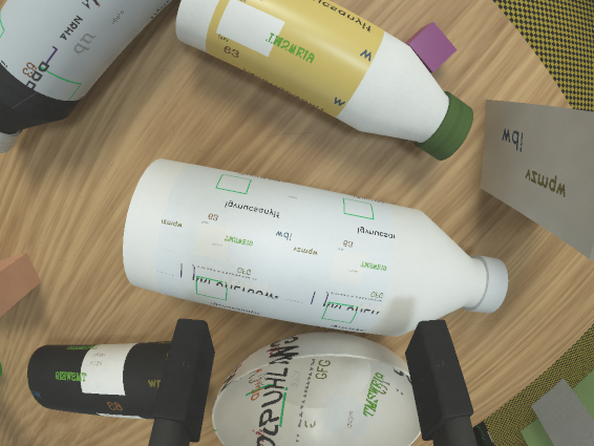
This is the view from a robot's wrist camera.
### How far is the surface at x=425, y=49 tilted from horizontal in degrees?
0 deg

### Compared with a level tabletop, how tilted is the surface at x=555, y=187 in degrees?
90 deg

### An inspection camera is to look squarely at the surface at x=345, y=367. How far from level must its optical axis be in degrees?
90 deg

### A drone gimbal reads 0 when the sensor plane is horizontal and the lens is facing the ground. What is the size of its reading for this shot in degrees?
21 deg

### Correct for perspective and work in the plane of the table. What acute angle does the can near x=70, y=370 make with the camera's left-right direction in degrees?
12 deg

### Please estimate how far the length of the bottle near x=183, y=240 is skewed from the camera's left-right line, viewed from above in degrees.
12 deg

